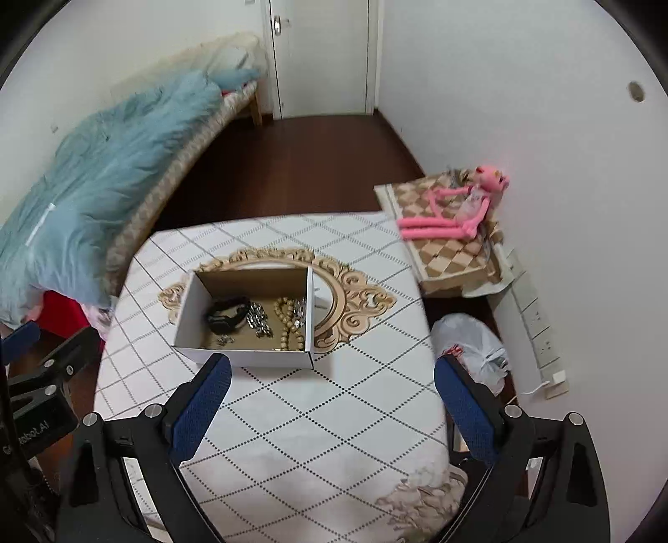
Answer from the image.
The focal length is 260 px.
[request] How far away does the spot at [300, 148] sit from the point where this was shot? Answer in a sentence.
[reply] The range from the camera to the spot at [300, 148] is 161.2 centimetres.
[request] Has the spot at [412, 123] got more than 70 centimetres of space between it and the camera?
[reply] yes
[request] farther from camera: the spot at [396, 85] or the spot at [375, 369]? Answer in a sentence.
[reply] Of the spot at [396, 85] and the spot at [375, 369], the more distant from the viewpoint is the spot at [396, 85].
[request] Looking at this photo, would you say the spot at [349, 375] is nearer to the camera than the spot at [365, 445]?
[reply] no
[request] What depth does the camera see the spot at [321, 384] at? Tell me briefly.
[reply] The depth of the spot at [321, 384] is 32.1 centimetres.
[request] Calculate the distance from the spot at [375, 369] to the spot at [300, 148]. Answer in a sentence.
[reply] The 3D distance between the spot at [375, 369] and the spot at [300, 148] comes to 168.4 centimetres.
